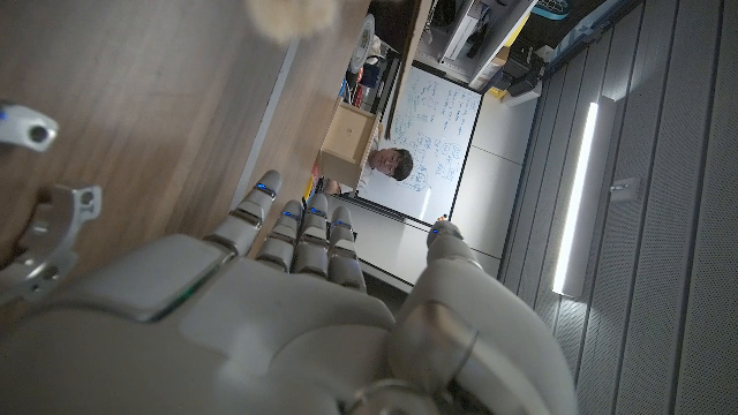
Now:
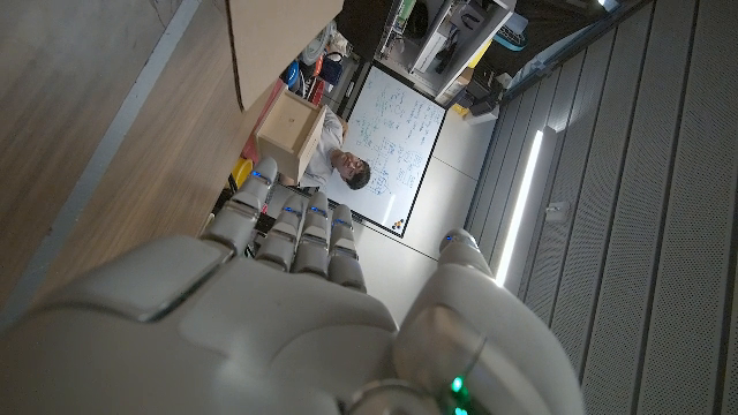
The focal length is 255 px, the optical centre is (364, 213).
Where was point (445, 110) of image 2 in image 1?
[481, 95]
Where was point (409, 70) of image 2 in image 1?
[439, 60]
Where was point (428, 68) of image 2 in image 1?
[459, 54]
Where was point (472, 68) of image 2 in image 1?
[508, 47]
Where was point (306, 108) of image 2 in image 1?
[362, 118]
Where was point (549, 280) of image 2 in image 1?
[622, 266]
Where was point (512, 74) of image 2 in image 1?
[553, 45]
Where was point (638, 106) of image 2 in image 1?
[723, 56]
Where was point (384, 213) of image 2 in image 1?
[426, 210]
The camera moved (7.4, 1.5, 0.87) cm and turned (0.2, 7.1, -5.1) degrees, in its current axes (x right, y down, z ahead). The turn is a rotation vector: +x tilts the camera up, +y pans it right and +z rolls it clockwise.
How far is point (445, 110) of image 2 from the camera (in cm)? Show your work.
Match in image 1: (481, 95)
Lens distortion: small, but non-square pixels can throw off triangulation
Estimated depth ≈ 240.5 cm
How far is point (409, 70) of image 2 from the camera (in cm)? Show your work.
Match in image 1: (439, 60)
Lens distortion: small, but non-square pixels can throw off triangulation
Estimated depth ≈ 235.2 cm
